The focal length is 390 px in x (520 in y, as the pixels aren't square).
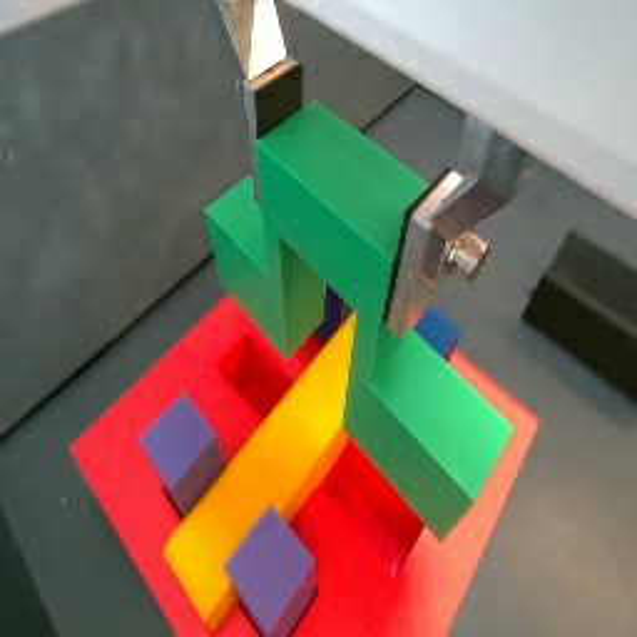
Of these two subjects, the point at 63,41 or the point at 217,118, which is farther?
the point at 217,118

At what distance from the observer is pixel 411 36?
0.230 feet

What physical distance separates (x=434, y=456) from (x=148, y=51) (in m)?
0.387

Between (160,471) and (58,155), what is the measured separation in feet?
0.854

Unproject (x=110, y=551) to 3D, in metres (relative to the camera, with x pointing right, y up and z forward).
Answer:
(-0.144, -0.124, 0.278)

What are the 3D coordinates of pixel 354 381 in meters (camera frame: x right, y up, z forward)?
(0.019, -0.020, 0.172)

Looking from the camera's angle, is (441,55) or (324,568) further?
(324,568)

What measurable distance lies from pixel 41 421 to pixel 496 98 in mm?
381

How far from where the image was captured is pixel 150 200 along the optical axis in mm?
378

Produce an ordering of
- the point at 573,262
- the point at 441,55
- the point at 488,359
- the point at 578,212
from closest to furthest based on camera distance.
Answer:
the point at 441,55 < the point at 488,359 < the point at 573,262 < the point at 578,212

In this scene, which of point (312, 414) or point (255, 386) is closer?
point (312, 414)

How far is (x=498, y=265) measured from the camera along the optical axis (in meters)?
0.422

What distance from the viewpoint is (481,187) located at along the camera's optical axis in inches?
3.67

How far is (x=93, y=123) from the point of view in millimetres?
351

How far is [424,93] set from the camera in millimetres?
599

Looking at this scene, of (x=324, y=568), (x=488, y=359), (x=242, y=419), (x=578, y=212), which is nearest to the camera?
(x=324, y=568)

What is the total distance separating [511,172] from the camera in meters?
0.088

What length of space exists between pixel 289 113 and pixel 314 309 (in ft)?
0.292

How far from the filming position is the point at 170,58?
1.276 ft

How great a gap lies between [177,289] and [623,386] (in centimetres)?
42.3

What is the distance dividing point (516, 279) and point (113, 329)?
0.407 metres

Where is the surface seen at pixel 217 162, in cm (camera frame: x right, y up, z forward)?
(-10.0, 12.7, 41.7)

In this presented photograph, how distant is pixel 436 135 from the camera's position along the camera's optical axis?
54.3 centimetres
